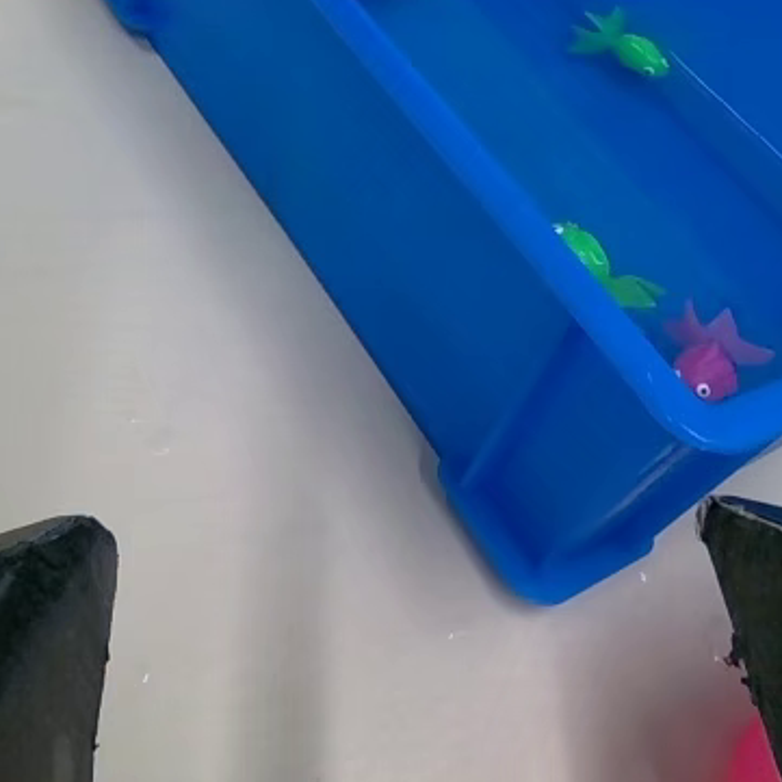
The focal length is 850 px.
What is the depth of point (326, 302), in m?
0.268
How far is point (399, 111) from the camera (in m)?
0.195
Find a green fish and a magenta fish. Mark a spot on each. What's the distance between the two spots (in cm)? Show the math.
Green fish: at (637, 53), depth: about 34.4 cm
Magenta fish: at (715, 349), depth: about 27.4 cm
Difference across the image: about 13.0 cm
Depth difference = 34.4 - 27.4 = 7.0 cm
Straight-line distance = sqrt(difference across the image^2 + depth difference^2) = sqrt(13.0^2 + 7.0^2) = 14.8 cm
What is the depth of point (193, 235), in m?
0.272
